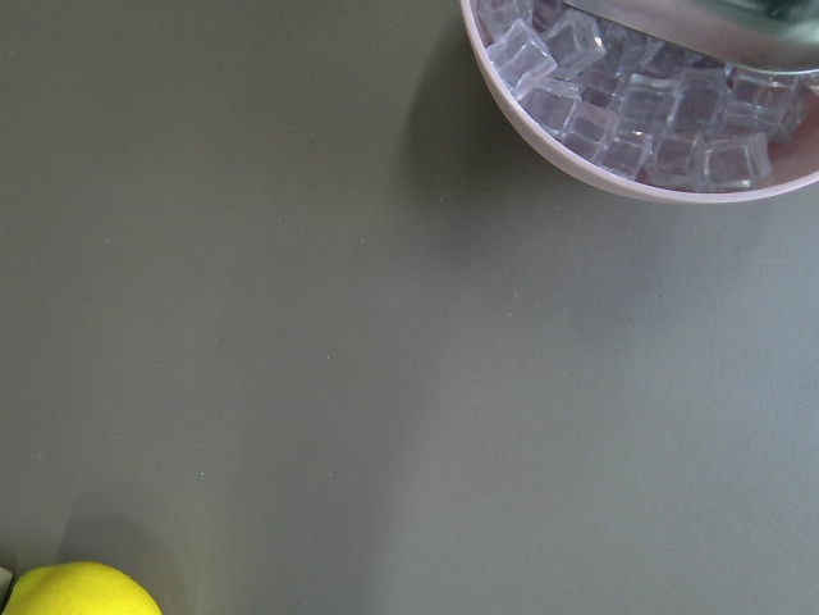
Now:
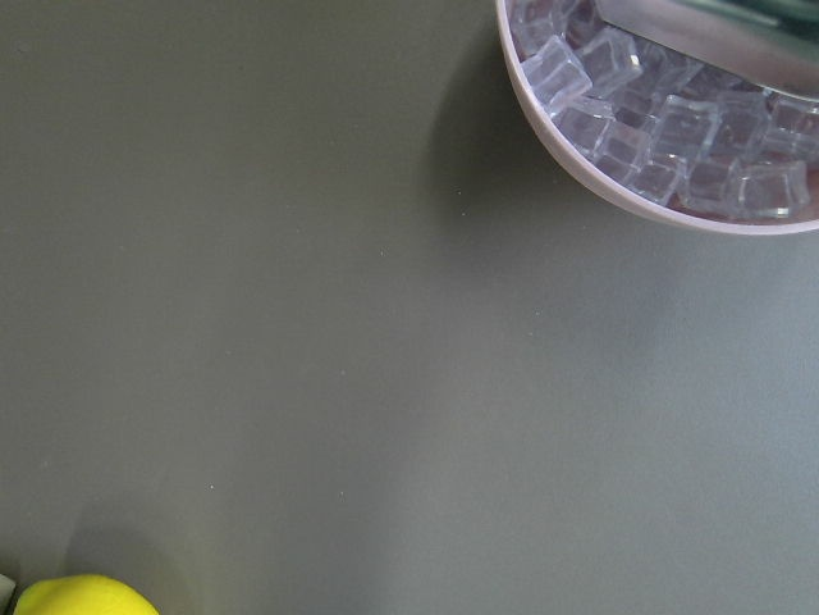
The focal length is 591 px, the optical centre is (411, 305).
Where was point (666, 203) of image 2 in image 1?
[634, 179]
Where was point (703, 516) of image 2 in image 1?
[684, 487]
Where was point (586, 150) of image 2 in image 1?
[555, 131]
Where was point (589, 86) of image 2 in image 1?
[554, 67]
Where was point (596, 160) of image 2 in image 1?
[564, 139]
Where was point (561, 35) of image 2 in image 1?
[526, 19]
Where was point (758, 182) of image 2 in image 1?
[720, 154]
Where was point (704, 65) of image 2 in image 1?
[664, 43]
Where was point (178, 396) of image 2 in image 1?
[167, 385]
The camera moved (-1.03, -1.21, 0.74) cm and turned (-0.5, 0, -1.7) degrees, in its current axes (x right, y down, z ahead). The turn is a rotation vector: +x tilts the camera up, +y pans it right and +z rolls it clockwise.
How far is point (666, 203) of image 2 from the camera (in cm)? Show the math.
Match in image 1: (634, 179)
Lens distortion: small
Without the rotation = (634, 179) rotated by (0.5, 0, 1.7) degrees = (638, 180)
Parallax in x = 638 - 666 = -28 px
Pixels from centre = 638 - 411 = 227 px
Depth = (focal length * move right - pixels from centre * move ahead) / parallax = (591 * (-1.03) - 227 * 0.74) / (-28) = (-608.73 - 167.98) / (-28) = -776.71 / (-28) = 27.7 cm
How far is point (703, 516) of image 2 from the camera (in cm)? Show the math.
Match in image 1: (684, 487)
Lens distortion: small
Without the rotation = (684, 487) rotated by (0.5, 0, 1.7) degrees = (678, 489)
Parallax in y = 489 - 516 = -27 px
Pixels from centre = 489 - 305 = 184 px
Depth = (focal length * move down - pixels from centre * move ahead) / parallax = (591 * (-1.21) - 184 * 0.74) / (-27) = (-715.11 - 136.16) / (-27) = -851.27 / (-27) = 31.5 cm
